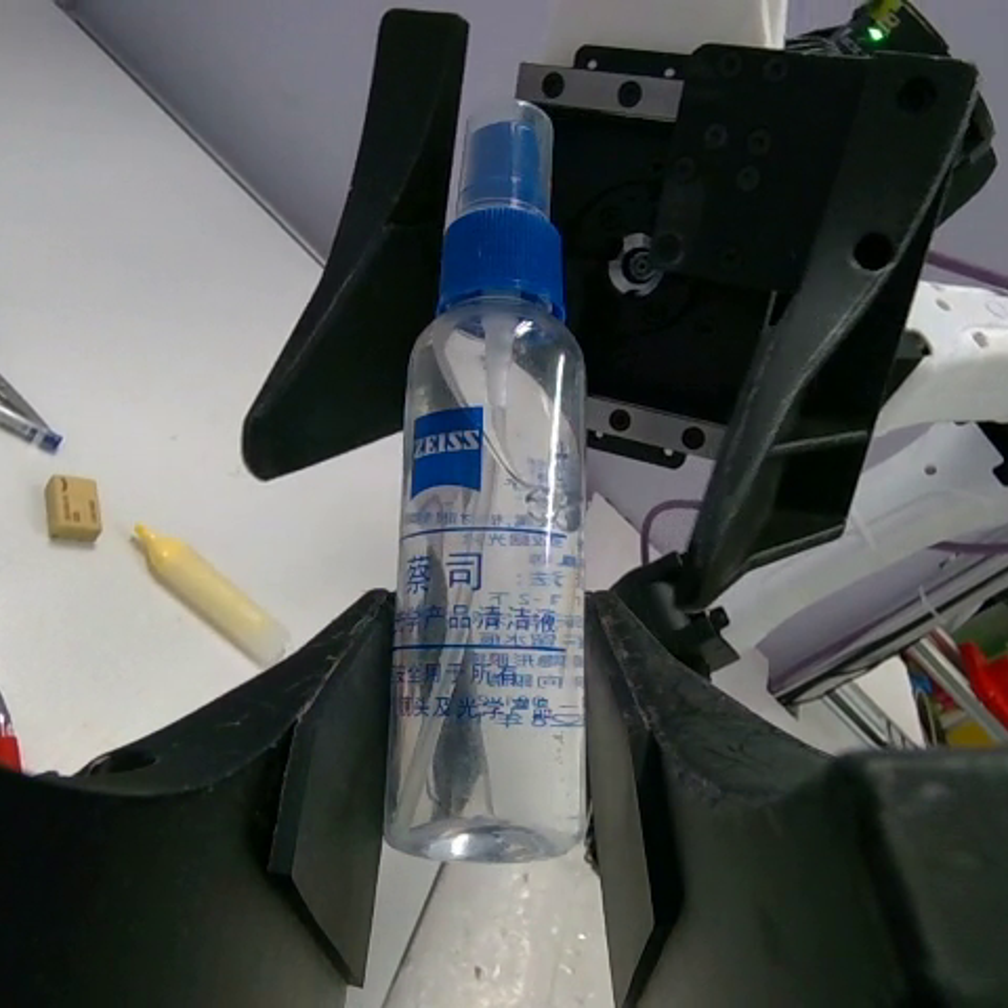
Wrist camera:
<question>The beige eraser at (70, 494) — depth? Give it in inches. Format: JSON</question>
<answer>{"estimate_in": 16.5}</answer>
